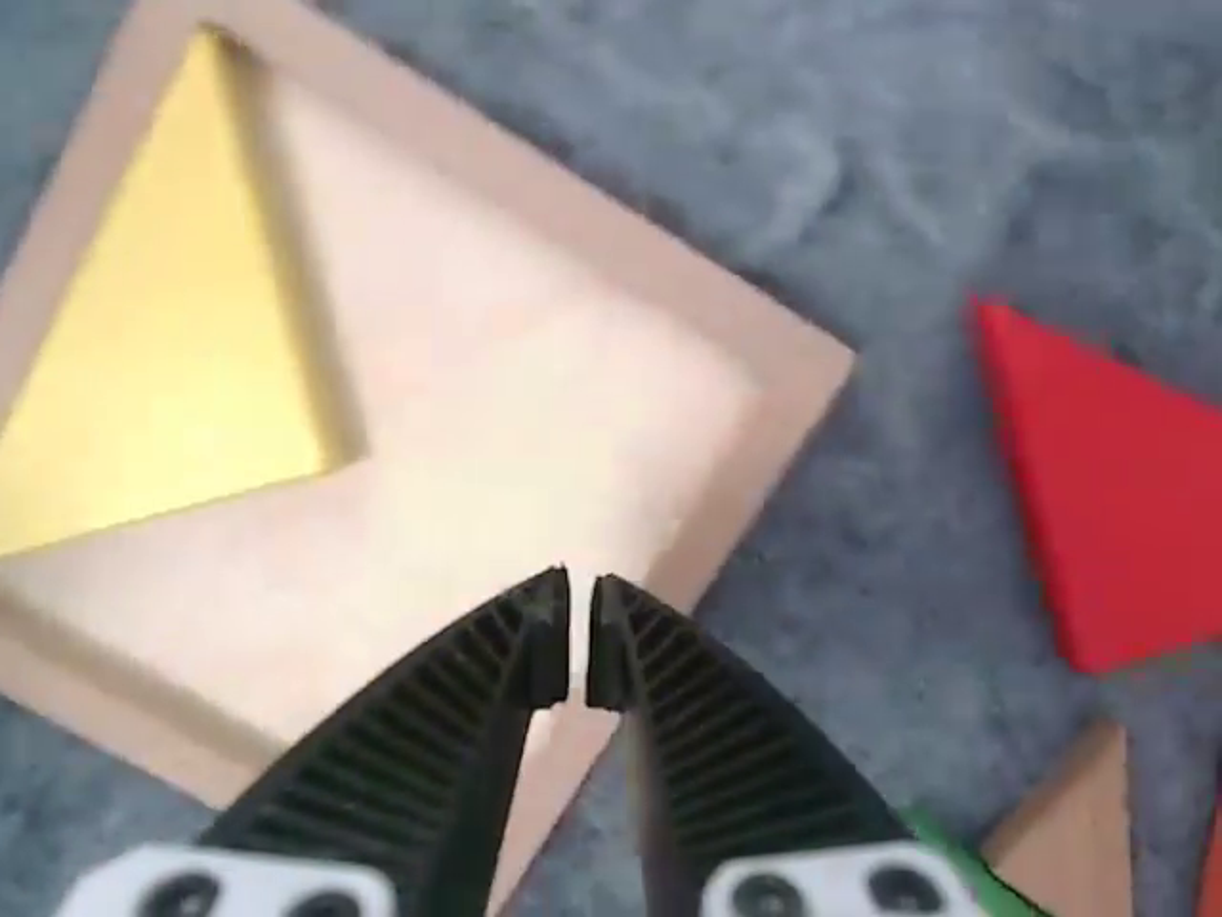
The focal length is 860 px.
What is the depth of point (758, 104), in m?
0.141
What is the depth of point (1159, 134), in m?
0.141
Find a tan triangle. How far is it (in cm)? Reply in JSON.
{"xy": [1074, 826], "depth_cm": 15.5}
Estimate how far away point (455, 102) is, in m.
0.137
